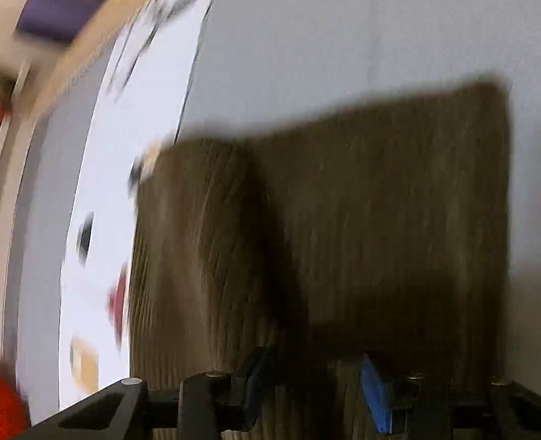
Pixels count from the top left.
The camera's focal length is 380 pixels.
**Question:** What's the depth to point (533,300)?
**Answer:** Looking through the camera, point (533,300) is about 11.8 cm away.

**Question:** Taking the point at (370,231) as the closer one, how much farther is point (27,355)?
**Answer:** Measured from the camera, point (27,355) sits behind the point at (370,231) by 61.1 cm.

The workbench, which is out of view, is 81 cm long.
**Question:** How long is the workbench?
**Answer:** The workbench is 81 cm long.

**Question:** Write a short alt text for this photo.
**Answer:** A blurry close-up of dark, rumpled fabric lying on a grey surface, with a white patterned area at the left.

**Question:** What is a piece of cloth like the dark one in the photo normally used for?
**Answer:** Cloth like this is normally used to make clothing or to cover things.

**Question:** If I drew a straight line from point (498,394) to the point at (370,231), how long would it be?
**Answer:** Point (498,394) and the point at (370,231) are 8.9 cm apart.

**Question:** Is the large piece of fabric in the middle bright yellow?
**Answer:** No, it's dark.

